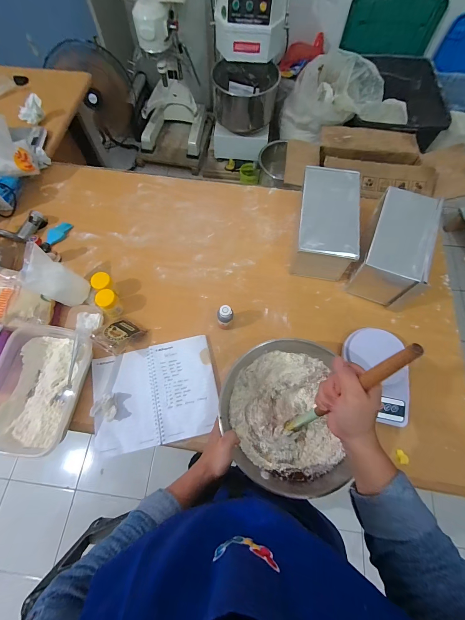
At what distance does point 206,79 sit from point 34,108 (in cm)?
129.3

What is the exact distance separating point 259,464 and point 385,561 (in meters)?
0.222

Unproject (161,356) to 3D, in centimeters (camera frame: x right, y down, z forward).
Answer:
(-16.3, 10.8, 60.7)

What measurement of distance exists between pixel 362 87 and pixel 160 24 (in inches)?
40.06

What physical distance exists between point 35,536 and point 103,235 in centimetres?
127.1

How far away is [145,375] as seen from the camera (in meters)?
0.591

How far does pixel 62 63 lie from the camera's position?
1.631 m

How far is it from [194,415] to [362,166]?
84.8 centimetres

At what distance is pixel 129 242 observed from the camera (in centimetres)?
73.5

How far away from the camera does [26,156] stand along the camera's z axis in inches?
28.84

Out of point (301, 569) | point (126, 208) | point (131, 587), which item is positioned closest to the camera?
point (131, 587)

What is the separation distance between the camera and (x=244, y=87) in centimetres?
150.7

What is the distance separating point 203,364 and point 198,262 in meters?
0.273

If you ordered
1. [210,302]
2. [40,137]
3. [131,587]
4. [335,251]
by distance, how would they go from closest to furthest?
1. [131,587]
2. [335,251]
3. [210,302]
4. [40,137]

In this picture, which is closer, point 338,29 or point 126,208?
point 126,208

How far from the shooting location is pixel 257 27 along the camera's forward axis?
4.129ft

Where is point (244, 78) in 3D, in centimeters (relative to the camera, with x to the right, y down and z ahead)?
(6.3, -122.8, 147.7)

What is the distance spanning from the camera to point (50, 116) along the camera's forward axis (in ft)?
3.064

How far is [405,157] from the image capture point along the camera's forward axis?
90.1cm

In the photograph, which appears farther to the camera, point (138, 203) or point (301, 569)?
point (138, 203)

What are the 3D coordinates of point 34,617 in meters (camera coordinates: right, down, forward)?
(-0.201, 0.312, 0.258)

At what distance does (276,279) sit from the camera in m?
0.694
